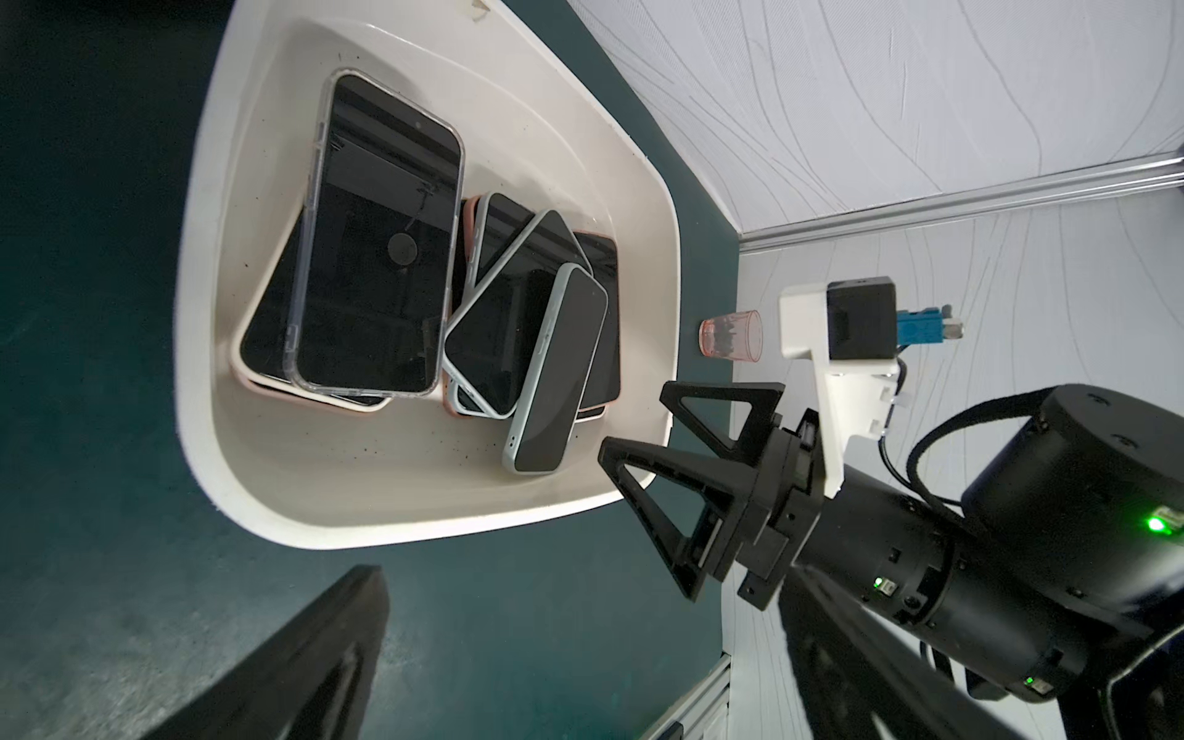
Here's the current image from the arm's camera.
Need the phone at (577,306)'s length.
15.8 centimetres.

What depth does the camera see the phone at (577,306) at?
33.8 centimetres.

